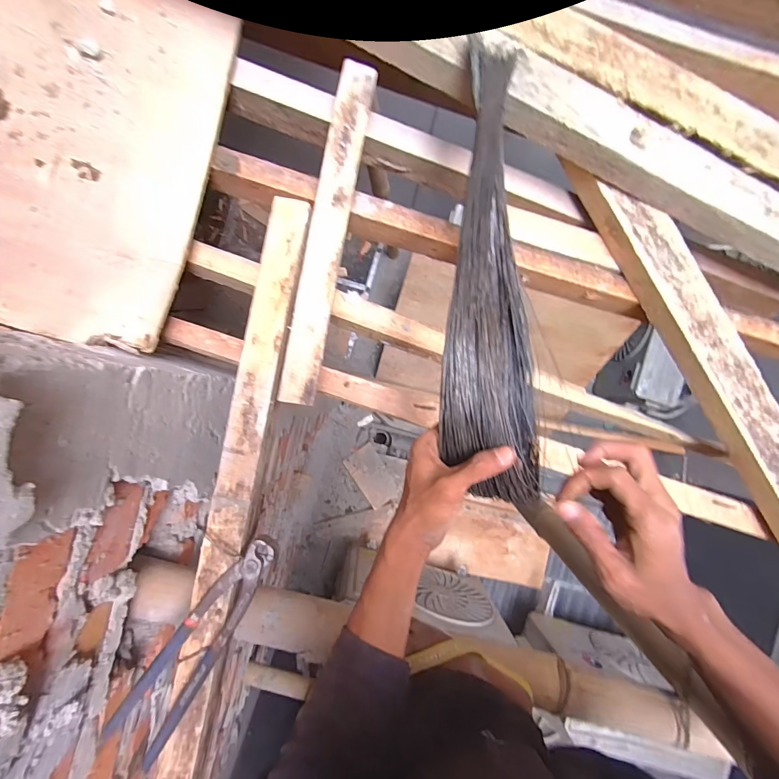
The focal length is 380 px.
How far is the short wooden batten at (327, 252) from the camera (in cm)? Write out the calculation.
Edge pixels: (361, 64), (294, 404)
Physical size ≈ 36.1 cm
Size in pixels = √((361 - 294)² + (404 - 64)²) = 347 px
Distance from the camera = focal length · physical size / size in pixels = 380 · 36.1 / 347 = 39.5 cm
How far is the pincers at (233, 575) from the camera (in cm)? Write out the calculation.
Edge pixels: (254, 538), (113, 735)
Physical size ≈ 23.1 cm
Size in pixels = √((254 - 113)² + (735 - 538)²) = 242 px
Distance from the camera = focal length · physical size / size in pixels = 380 · 23.1 / 242 = 36.3 cm
